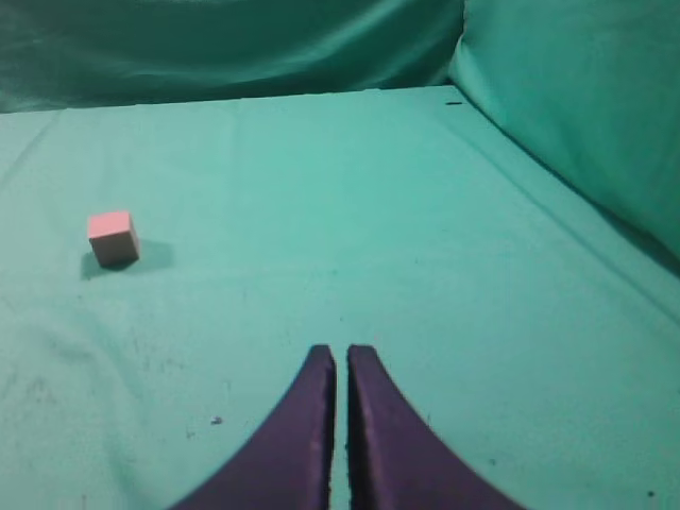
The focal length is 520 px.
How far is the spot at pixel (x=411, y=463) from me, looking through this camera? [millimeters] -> 72
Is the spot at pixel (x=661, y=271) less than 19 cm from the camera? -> No.
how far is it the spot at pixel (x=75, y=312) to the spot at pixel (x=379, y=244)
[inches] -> 7.0
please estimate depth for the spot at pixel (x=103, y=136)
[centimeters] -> 47.1
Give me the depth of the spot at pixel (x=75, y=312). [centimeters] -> 28.3
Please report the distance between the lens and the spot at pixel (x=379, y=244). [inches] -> 13.0
